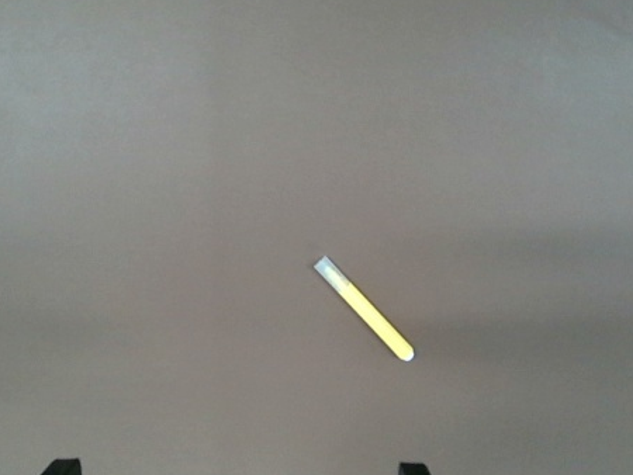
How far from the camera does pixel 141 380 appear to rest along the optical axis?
21.39 inches

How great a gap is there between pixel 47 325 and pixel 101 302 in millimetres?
65

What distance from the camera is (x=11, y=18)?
480mm

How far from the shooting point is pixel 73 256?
20.45 inches

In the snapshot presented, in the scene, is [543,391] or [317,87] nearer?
[317,87]

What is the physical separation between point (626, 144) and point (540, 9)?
0.14m

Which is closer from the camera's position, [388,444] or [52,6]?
[52,6]

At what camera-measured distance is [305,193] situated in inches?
20.11

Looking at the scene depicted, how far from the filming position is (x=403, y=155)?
1.659 ft

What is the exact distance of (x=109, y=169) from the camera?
0.51m

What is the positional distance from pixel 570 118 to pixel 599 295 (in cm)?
17.0

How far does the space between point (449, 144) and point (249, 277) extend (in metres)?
0.22

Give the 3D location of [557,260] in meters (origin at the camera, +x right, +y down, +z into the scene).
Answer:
(0.226, 0.023, 0.524)

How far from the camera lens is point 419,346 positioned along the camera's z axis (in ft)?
1.77

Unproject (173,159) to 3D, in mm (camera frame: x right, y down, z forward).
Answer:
(-133, -72, 504)

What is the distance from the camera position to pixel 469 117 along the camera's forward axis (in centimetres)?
50.0

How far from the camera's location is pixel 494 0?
0.48 m

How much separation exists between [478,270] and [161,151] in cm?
31.8

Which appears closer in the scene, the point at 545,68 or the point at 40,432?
the point at 545,68

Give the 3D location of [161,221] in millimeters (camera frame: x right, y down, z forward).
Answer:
(-148, -15, 514)

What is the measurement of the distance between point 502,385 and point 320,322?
195 millimetres
